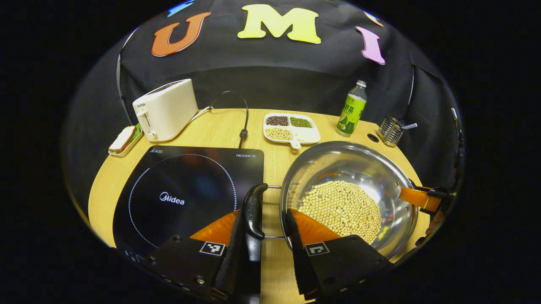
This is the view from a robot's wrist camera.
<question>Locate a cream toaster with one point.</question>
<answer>(166, 109)</answer>
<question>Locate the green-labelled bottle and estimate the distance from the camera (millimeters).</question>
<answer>(351, 110), 301 mm</answer>
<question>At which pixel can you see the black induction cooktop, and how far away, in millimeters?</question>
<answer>(186, 194), 161 mm</answer>
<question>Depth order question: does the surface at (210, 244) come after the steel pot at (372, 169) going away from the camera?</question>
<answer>no</answer>
